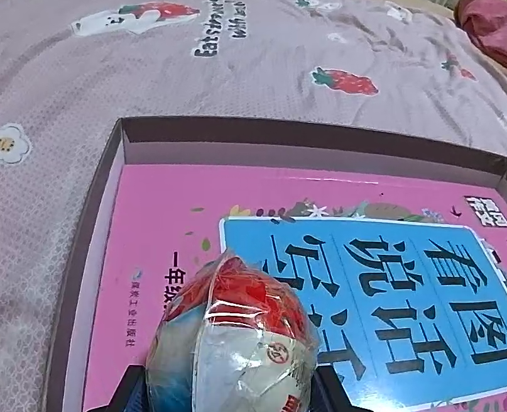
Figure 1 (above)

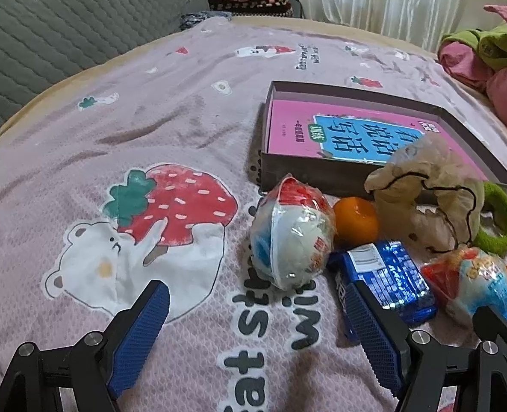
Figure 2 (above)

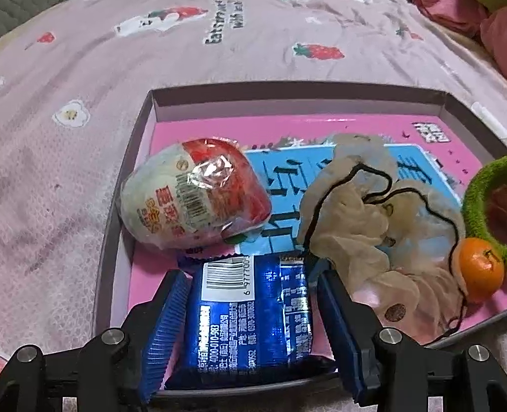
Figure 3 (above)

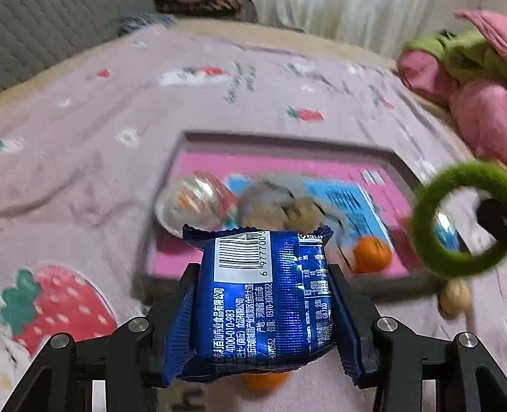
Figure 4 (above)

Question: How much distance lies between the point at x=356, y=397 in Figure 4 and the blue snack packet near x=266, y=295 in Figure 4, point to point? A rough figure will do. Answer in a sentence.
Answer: I get 139 mm.

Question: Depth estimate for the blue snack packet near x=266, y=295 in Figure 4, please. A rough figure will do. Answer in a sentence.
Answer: The blue snack packet near x=266, y=295 in Figure 4 sits about 96 mm away.

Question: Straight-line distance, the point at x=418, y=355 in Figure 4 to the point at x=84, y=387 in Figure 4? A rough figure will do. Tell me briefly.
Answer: Just about 95 mm.

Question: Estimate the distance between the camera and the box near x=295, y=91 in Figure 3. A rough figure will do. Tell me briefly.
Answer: Approximately 256 mm.

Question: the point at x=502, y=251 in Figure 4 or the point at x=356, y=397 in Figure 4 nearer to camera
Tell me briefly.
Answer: Closer: the point at x=502, y=251 in Figure 4

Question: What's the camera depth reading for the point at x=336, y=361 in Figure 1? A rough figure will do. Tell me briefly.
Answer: 147 mm.

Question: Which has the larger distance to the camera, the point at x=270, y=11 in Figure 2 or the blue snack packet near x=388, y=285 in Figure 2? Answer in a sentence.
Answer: That would be the point at x=270, y=11 in Figure 2.

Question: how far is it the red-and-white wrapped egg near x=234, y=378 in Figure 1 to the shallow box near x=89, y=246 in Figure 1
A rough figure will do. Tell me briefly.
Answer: 99 mm or so.

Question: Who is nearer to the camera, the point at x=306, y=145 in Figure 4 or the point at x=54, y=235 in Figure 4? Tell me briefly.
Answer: Going with the point at x=54, y=235 in Figure 4.

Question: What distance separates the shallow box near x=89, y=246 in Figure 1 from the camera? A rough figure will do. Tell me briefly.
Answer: Roughly 157 mm.

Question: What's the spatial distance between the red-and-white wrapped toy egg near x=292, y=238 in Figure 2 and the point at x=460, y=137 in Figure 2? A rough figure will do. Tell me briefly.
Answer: Roughly 361 mm in a straight line.

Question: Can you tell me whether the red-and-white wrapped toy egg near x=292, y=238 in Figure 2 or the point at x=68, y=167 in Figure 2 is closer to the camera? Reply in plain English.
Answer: Going with the red-and-white wrapped toy egg near x=292, y=238 in Figure 2.

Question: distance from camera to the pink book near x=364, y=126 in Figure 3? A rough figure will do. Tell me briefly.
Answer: Estimated at 254 mm.

